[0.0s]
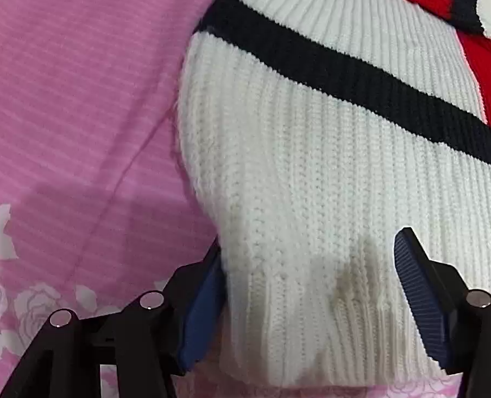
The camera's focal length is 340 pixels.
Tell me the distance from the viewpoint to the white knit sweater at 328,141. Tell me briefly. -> 15.5cm or so.
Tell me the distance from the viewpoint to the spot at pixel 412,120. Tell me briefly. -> Looks like 18.2cm.
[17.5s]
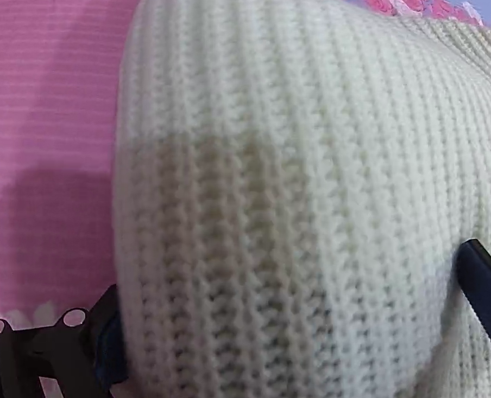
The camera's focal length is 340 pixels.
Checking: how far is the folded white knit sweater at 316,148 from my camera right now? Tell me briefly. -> 8.3cm, roughly.
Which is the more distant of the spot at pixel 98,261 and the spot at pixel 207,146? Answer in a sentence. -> The spot at pixel 98,261, it's more distant.
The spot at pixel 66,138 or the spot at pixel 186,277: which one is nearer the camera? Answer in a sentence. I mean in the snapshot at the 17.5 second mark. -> It looks like the spot at pixel 186,277 is nearer.
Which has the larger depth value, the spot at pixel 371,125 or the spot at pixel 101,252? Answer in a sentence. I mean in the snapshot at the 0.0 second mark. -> It would be the spot at pixel 371,125.
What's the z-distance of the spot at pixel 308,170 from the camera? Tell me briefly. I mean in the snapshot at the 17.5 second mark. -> Maybe 8.2cm.
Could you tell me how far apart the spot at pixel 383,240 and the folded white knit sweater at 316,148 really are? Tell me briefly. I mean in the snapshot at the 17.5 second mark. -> Just about 3.0cm.
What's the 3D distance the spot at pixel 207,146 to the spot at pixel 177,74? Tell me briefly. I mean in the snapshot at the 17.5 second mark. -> Close to 2.4cm.
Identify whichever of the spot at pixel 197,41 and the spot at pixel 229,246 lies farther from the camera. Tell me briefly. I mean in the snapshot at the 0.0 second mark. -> the spot at pixel 197,41
